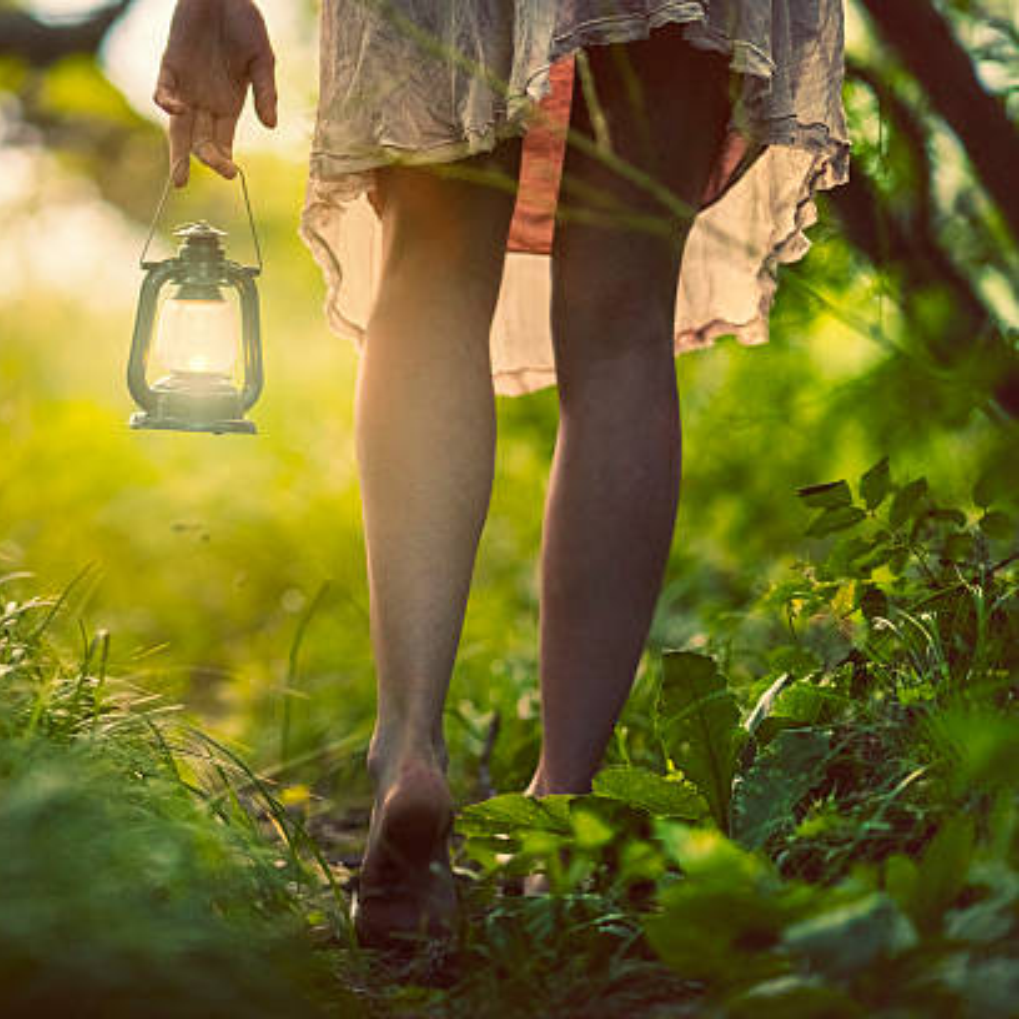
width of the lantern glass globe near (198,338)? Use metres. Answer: about 0.064 m
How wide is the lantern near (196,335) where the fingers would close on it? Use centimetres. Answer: about 9.4 cm
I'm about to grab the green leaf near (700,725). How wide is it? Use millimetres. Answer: about 50 mm
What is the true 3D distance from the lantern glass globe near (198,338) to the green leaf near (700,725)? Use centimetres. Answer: about 51.7 cm
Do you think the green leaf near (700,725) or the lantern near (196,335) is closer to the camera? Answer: the green leaf
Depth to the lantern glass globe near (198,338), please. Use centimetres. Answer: about 173.3 cm
